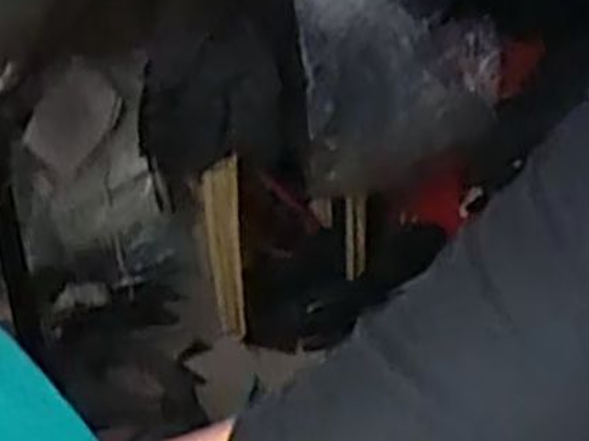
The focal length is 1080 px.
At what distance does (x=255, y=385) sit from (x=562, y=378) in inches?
63.71

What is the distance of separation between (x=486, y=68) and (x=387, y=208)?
0.28m

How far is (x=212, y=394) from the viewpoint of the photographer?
1.82 m

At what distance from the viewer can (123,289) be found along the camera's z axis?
2.04 m

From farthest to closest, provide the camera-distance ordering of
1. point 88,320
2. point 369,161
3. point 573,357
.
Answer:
point 88,320 → point 369,161 → point 573,357

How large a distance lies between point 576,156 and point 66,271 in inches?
72.06

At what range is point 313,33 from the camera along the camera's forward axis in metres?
1.67

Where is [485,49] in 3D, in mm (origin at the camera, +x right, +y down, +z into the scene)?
(296, -265, 1766)

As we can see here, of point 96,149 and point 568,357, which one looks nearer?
point 568,357

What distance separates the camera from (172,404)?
182.9cm

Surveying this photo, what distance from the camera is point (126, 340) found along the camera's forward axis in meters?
1.92

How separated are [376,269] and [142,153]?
0.47 metres

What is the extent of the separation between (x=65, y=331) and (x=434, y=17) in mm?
820

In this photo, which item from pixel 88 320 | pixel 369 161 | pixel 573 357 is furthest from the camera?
pixel 88 320

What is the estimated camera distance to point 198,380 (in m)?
1.85

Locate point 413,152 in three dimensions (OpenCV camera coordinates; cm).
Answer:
(18.8, -10.7, 177.5)

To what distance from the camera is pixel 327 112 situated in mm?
1628

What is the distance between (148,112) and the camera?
5.973 ft

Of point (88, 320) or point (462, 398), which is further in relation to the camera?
point (88, 320)

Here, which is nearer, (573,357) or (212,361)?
(573,357)

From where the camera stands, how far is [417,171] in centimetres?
181.0

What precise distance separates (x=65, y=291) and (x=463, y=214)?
0.75 m

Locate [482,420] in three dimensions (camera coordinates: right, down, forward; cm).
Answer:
(3.9, 4.2, 22.8)
